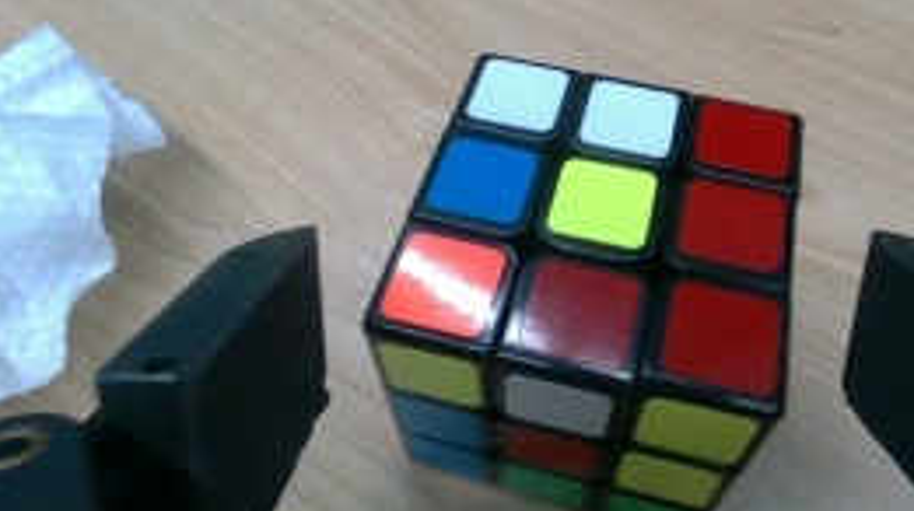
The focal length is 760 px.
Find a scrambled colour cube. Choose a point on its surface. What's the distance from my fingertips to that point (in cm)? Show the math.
Where the fingertips would meet: at (570, 303), depth ≈ 11.2 cm
Scrambled colour cube: at (583, 288), depth ≈ 9.1 cm
Ahead = object depth - fingertip depth = 9.1 - 11.2 = -2.1 cm
Right of the fingertips ≈ 0.0 cm
Down from the fingertips ≈ -0.3 cm
Distance = sqrt(ahead^2 + right^2 + down^2) = sqrt((-2.1)^2 + 0.0^2 + (-0.3)^2) = 2.1 cm
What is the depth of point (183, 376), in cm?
6.5
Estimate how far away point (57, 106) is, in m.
0.16
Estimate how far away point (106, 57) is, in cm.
21.4
